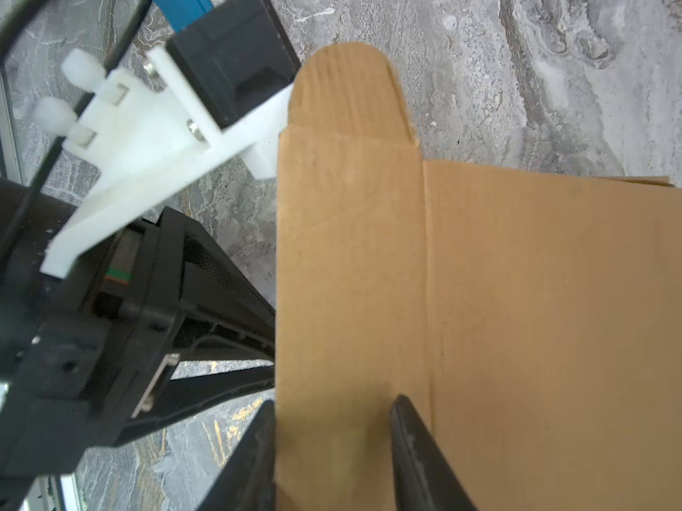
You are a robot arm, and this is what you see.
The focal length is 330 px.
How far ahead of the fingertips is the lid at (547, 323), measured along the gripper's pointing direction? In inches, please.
1.4 in

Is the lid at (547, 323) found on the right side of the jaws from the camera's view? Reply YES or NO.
YES

